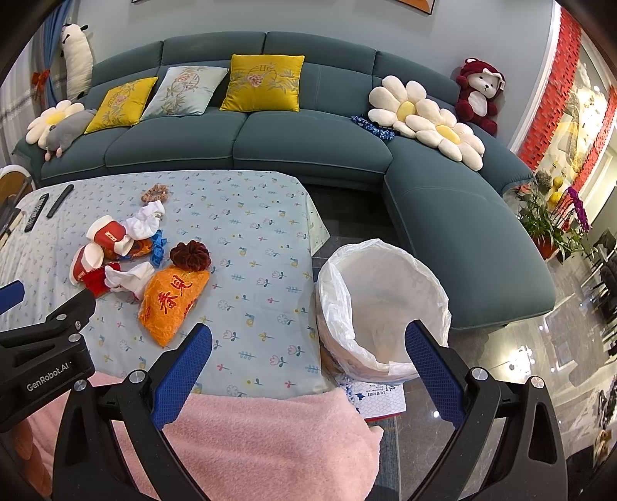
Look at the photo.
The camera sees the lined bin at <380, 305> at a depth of 549 mm.
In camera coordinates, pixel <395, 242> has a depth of 1176 mm.
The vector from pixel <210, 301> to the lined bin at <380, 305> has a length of 382 mm.
